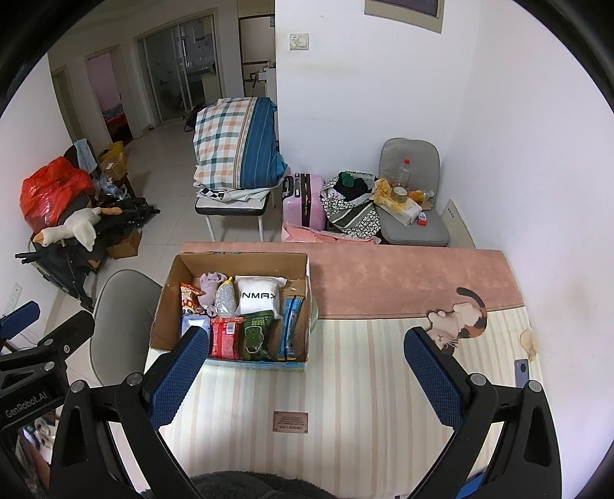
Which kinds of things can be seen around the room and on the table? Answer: Chairs, a suitcase, a cardboard box, snack packets, bags, folded bedding
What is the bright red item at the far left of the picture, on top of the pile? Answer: It is a red plastic bag.
What distance is point 439,231 from the camera at? Answer: Approx. 43.4 inches
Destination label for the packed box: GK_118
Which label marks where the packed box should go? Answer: GK_118
Please tell me the depth of the cat-shaped mat seen at 461,318 as seen from the camera. Answer: Approx. 21.2 inches
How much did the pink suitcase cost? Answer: Can't tell from the photo
Which is at less depth: point 349,132 or point 474,130? Answer: Point 474,130
